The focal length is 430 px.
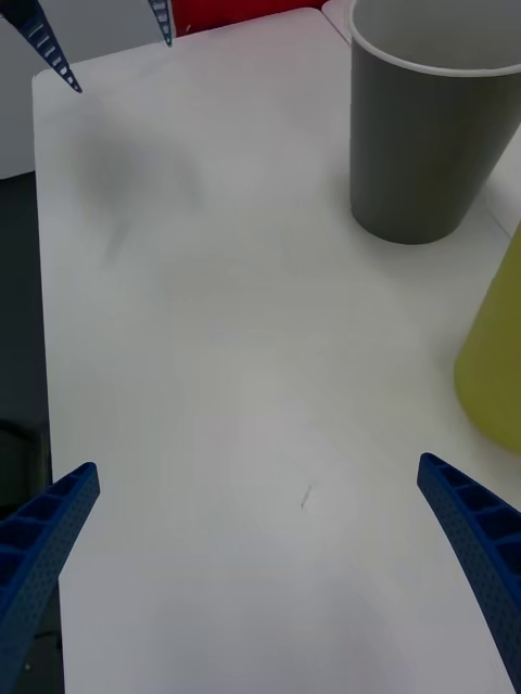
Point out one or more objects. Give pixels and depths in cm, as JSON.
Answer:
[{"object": "gray bin", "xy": [423, 142], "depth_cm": 40.7}]

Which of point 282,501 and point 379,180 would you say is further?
point 379,180

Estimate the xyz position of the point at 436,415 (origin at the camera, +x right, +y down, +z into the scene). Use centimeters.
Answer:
(18.6, 6.8, 43.8)

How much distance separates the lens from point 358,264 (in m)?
0.54

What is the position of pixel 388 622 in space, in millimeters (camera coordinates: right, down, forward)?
(110, 227, 350)

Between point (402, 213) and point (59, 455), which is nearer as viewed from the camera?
point (59, 455)

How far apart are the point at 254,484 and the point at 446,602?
19.1 centimetres

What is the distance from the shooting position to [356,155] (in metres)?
0.49

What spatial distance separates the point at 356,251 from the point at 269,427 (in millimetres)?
262

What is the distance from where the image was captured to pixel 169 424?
0.45m

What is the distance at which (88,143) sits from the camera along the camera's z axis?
27.22 inches

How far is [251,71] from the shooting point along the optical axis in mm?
769

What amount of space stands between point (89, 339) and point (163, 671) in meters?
0.34

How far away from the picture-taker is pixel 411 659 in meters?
0.34

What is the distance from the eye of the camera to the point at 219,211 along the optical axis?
597 millimetres

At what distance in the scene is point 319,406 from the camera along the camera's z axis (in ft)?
1.47

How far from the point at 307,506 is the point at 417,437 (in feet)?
0.43
